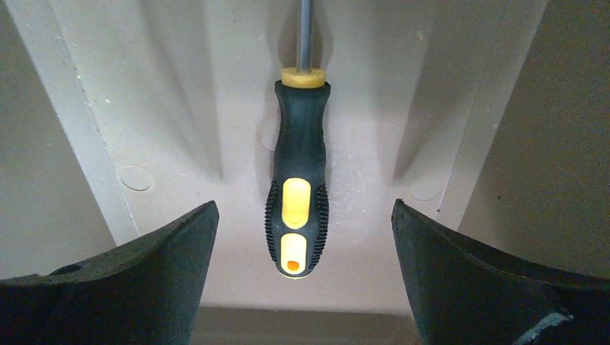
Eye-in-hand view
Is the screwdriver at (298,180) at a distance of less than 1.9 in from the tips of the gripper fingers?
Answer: yep
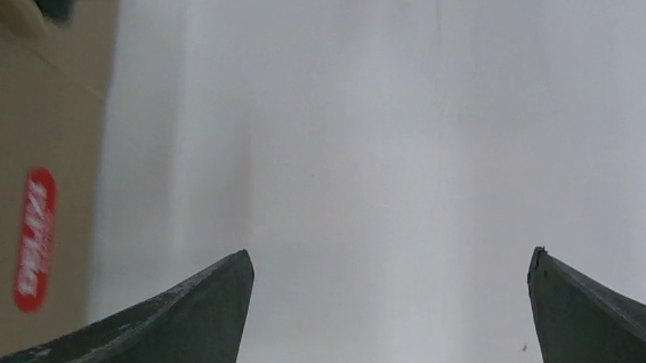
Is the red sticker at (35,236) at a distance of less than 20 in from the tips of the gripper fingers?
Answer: yep
